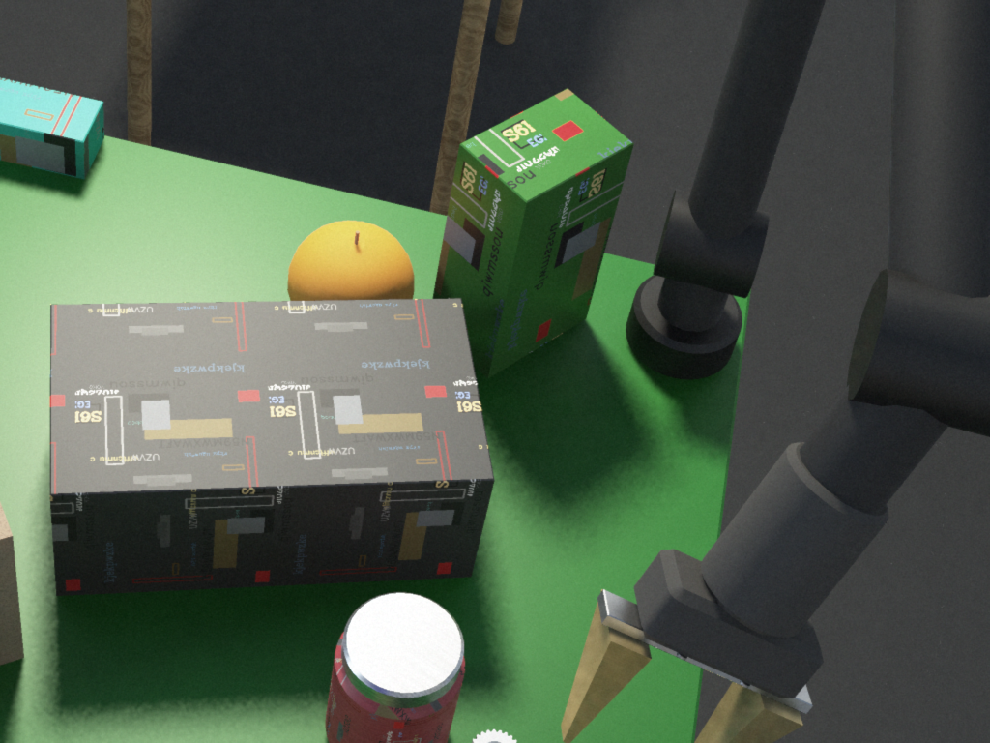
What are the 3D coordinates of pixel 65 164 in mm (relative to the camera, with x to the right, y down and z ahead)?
(-296, -142, 1278)

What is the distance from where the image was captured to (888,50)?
260.8 cm

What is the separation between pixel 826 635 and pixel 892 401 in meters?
1.241

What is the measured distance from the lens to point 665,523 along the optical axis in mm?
1167

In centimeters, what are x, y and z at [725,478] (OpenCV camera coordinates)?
(14.9, 6.9, 119.9)

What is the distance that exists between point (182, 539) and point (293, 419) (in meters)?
0.092

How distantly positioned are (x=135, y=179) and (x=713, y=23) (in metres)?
1.454

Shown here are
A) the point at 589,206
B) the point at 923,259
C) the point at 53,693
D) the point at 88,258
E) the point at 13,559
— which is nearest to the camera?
the point at 923,259

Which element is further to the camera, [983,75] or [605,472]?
[605,472]

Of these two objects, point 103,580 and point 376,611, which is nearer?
point 376,611

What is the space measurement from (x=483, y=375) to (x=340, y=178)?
1107 millimetres

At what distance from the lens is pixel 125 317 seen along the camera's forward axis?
1081 mm

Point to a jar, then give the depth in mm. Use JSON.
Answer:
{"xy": [395, 672], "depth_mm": 962}

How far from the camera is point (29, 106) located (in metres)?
1.272

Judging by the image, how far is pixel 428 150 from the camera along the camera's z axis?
2343 millimetres

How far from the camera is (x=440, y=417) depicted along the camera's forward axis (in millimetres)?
1067

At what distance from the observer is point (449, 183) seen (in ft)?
7.161

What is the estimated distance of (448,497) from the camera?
1051mm
